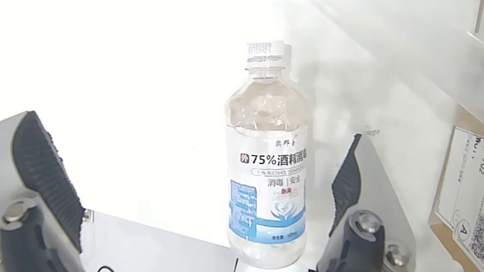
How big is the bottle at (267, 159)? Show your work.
True size: about 17.5 cm
Edges: (267, 42), (267, 268)
Size in pixels = 268 - 42 = 226 px
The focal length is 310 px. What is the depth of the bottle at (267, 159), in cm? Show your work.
Depth = focal length * true size / size in pixels = 310 * 17.5 / 226 = 24.0 cm
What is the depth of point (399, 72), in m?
0.238
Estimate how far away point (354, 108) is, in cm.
25.4
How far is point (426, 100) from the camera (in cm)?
23.7
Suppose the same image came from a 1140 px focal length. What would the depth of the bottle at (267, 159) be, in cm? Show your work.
Depth = focal length * true size / size in pixels = 1140 * 17.5 / 226 = 88.3 cm
